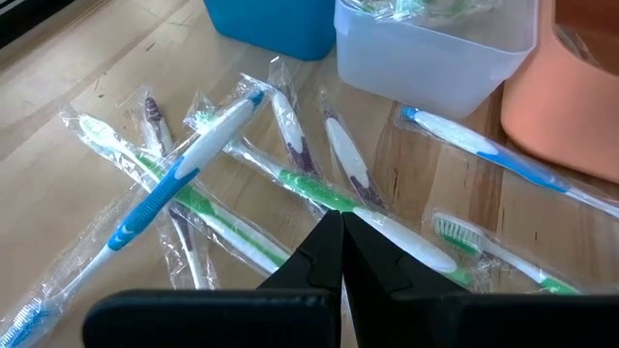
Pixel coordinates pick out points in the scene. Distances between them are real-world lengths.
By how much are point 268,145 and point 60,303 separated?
0.459ft

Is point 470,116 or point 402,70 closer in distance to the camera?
point 402,70

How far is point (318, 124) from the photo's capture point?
0.228 metres

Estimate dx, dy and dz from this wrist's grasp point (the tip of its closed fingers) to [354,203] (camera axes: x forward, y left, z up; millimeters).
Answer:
(72, -15, 4)

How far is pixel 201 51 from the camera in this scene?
0.882ft

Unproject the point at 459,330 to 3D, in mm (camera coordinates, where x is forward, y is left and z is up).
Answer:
(36, -17, -18)

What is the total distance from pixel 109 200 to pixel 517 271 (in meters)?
0.244

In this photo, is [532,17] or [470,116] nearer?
[532,17]

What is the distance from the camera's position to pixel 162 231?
172mm

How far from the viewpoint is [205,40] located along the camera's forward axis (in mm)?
278

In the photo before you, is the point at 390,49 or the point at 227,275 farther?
the point at 390,49

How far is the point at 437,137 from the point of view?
22.8 centimetres

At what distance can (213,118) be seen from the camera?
0.184 meters

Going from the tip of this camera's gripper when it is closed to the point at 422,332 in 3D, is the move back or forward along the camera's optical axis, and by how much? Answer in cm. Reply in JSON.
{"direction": "back", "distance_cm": 6.4}

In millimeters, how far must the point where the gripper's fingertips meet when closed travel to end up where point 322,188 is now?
79

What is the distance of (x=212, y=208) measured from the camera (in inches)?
6.86

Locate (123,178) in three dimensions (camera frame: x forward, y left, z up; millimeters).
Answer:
(199, 121, -1)

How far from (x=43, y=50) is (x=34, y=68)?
2.2 cm

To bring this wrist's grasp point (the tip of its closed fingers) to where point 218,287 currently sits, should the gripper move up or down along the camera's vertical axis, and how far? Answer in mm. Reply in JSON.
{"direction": "down", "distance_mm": 38}

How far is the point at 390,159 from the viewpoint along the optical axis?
0.709 ft

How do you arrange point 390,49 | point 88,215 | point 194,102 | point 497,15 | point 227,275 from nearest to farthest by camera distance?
point 227,275
point 88,215
point 390,49
point 194,102
point 497,15

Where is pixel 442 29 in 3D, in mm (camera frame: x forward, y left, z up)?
(249, -105, 118)

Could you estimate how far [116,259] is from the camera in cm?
17.1

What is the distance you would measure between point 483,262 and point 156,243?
0.600 feet

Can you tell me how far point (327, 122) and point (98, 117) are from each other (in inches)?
6.55

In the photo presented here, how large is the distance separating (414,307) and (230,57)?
0.867ft

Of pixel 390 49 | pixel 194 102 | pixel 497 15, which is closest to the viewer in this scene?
pixel 390 49
